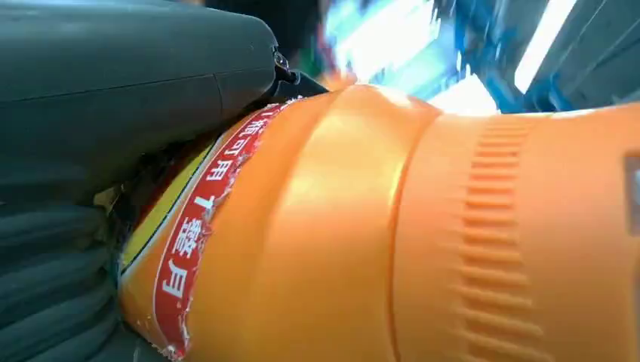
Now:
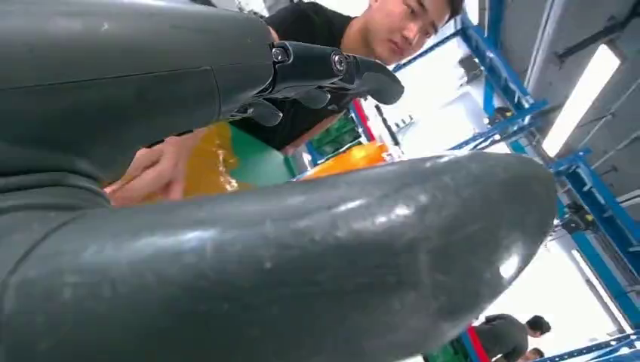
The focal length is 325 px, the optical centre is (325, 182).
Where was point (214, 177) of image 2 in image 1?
hidden
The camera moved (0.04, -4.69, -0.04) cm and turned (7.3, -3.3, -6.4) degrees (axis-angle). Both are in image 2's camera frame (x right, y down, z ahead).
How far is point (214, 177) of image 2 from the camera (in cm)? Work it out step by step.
Match in image 1: hidden, so can't triangulate
Estimated depth ≈ 54.0 cm
